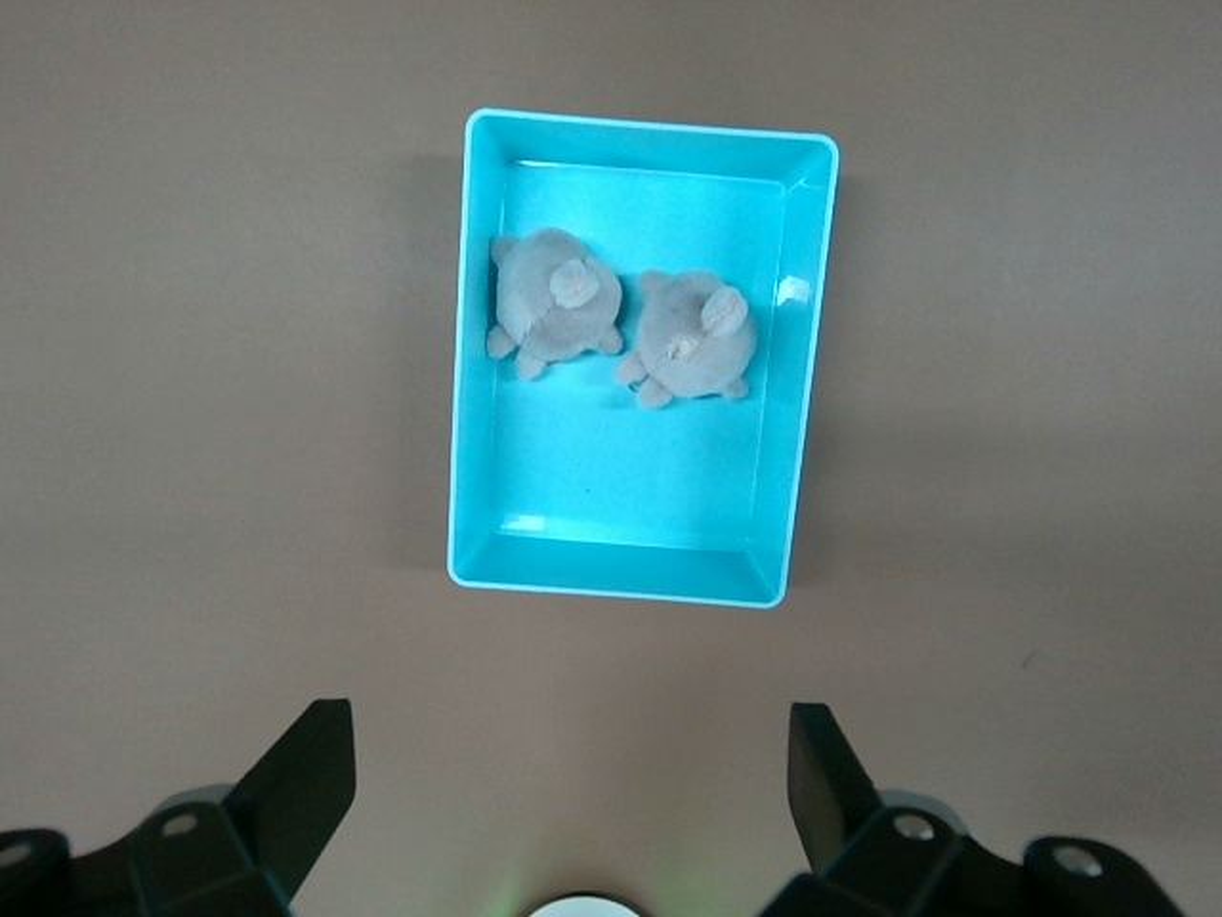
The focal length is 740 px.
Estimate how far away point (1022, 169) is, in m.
0.57
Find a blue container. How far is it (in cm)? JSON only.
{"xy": [583, 491], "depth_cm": 61.8}
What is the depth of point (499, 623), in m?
0.64
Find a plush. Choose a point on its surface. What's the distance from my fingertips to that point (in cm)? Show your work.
Where the fingertips would meet: at (570, 746), depth: about 16.4 cm
Plush: at (558, 295), depth: about 49.7 cm
Ahead = object depth - fingertip depth = 49.7 - 16.4 = 33.3 cm
Right of the fingertips: about -2.9 cm
Down from the fingertips: about -17.7 cm
Distance = sqrt(ahead^2 + right^2 + down^2) = sqrt(33.3^2 + (-2.9)^2 + (-17.7)^2) = 37.8 cm
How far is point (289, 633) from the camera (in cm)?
64.0
